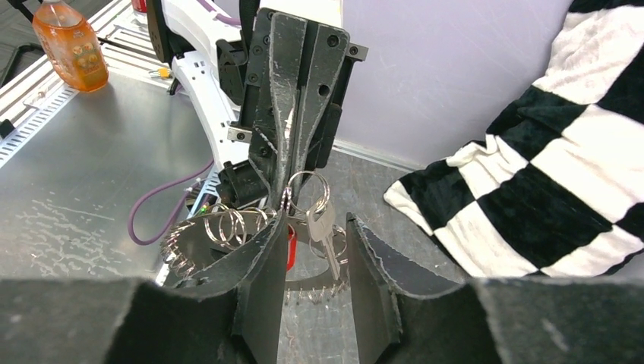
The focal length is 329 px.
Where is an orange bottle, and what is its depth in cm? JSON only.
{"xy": [72, 46], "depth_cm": 62.2}
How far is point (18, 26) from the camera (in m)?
1.77
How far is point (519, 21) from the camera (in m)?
0.58
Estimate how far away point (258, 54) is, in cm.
22.1
